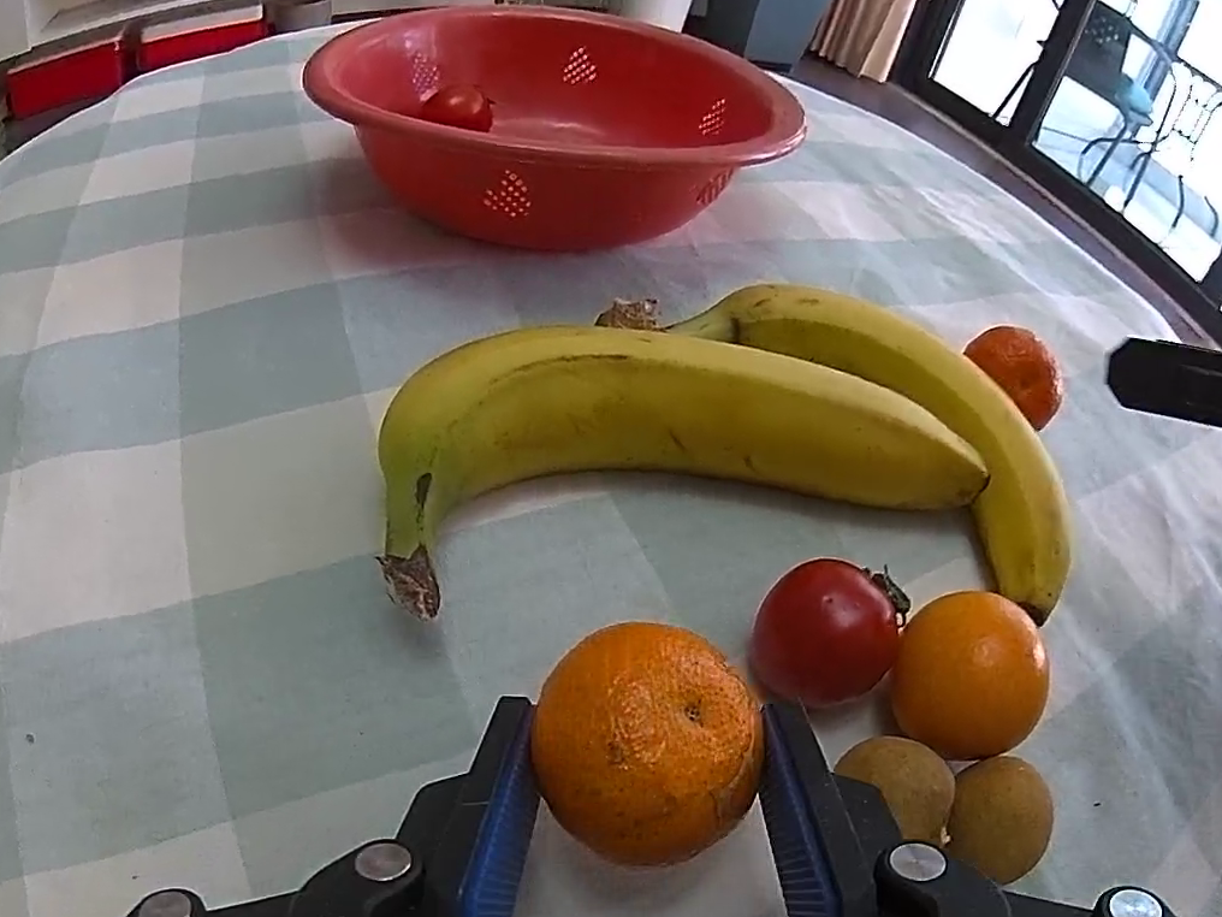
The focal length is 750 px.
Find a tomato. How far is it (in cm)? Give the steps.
Location: (826, 621)
Edge pixels: (756, 614), (896, 652)
Span in pixels = sqrt((896 - 756)**2 + (652 - 614)**2) = 145 px
Physical span ~ 3.2 cm
Distance = focal length * physical span / span in pixels = 750 * 3.2 / 145 = 16.6 cm
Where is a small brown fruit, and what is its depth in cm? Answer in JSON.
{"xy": [900, 768], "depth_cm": 13.5}
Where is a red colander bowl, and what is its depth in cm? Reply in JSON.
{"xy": [626, 126], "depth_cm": 32.2}
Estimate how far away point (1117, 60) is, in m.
1.693
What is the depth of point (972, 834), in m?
0.133
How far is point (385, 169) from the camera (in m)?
0.231
